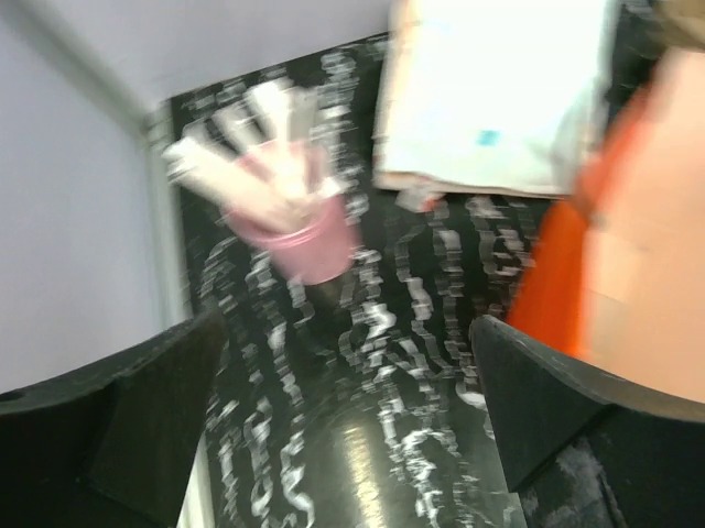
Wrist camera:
Determine if the pink cup at (314, 255) is positioned left of the end effector.
a: Yes
b: No
a

How much reach is still needed along the approach axis to get level with the pink cup at (314, 255)?
a: 13 centimeters
b: 22 centimeters
b

